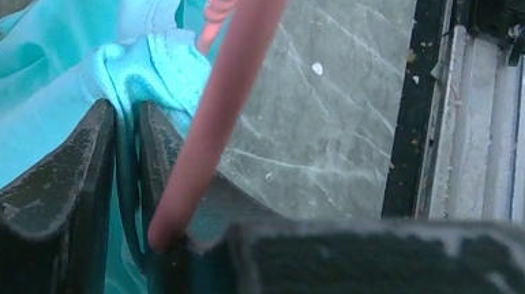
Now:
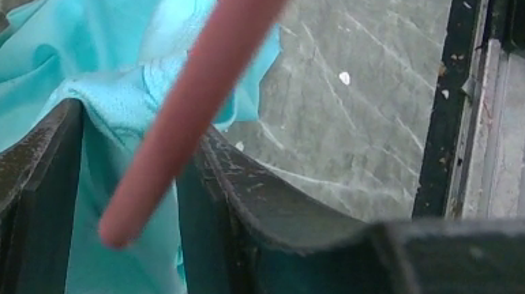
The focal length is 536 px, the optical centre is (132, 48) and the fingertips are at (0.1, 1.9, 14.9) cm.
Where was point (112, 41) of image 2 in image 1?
[92, 32]
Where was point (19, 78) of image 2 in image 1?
[9, 77]
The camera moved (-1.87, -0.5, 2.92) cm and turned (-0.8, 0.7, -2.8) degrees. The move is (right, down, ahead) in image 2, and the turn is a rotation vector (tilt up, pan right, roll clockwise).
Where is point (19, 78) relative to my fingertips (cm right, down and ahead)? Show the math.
In image 1: (9, 77)
Lens distortion: small
Without the rotation = (9, 77) rotated by (0.8, -0.7, 2.8) degrees = (1, 63)
Disparity in x = 1 - 19 = -18 px
Pixels from centre = 1 - 132 = -131 px
Depth = (focal length · move right - pixels from centre · move ahead) / disparity = (536 · (-1.87) - (-131) · 2.92) / (-18) = (-1002.32 - (-382.52)) / (-18) = -619.8 / (-18) = 34.4 cm
Right of the camera = (x - centre x) · depth / focal length = (19 - 132) · 34.4 / 536 = -7.3 cm
Down from the camera = (y - centre y) · depth / focal length = (78 - 48) · 34.4 / 536 = 1.9 cm
From the fingertips = (right, down, depth) - fingertips = (-7.3, 1.9, 34.4) - (0.1, 1.9, 14.9) = (-7.4, 0.0, 19.5) cm
Would closing now pinch that exact spot? no
